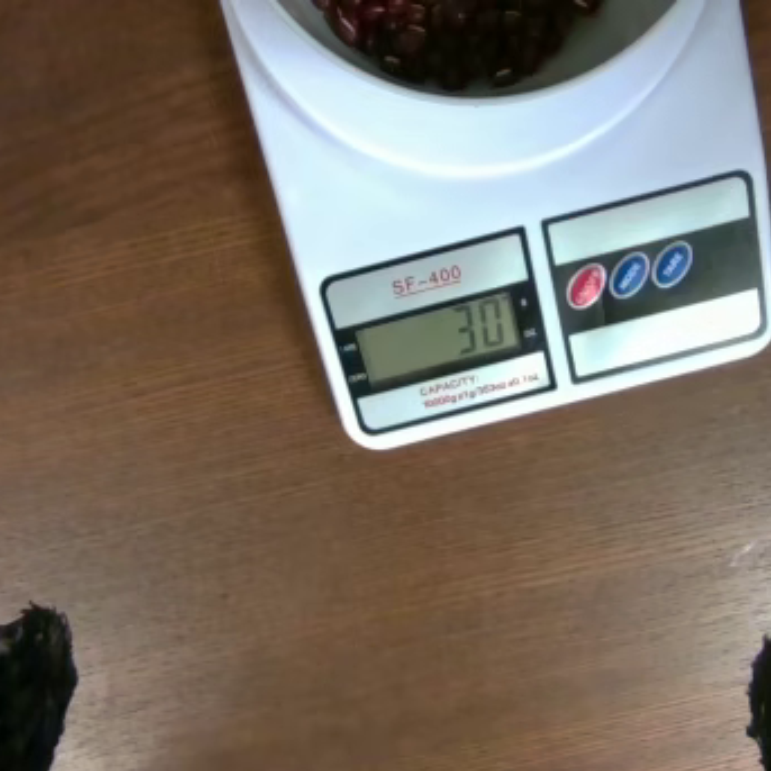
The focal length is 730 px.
A gripper sweeps horizontally across the image from the left edge to the right edge. Which does it pass first, the red button at <587, 284> or the display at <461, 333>?
Answer: the display
Suppose the planner mirrors the frame horizontally. Which side, right or left, holds the scale at <531, 234>?
Answer: left
If the display and the red button at <587, 284> were both pushed rightward across the camera's view, which of the red button at <587, 284> or the display would be in the lead?
Answer: the red button
